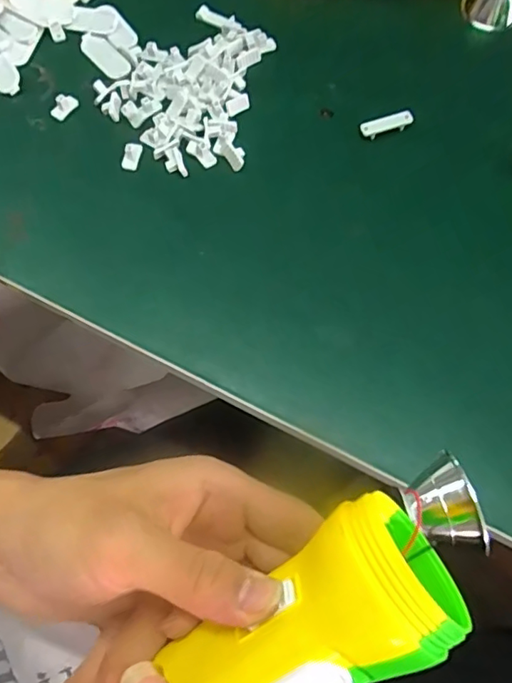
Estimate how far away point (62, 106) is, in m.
0.376
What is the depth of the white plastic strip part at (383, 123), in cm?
37.4
